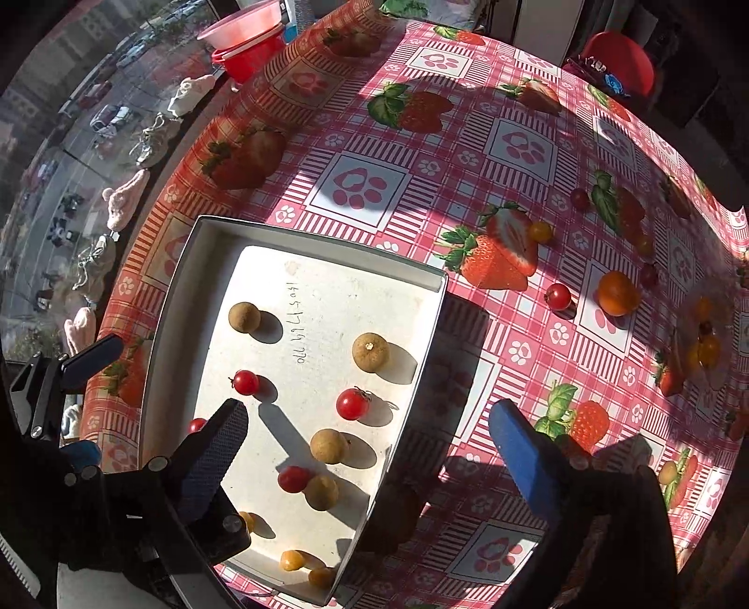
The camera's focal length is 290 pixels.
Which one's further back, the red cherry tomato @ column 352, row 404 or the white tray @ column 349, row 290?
The white tray.

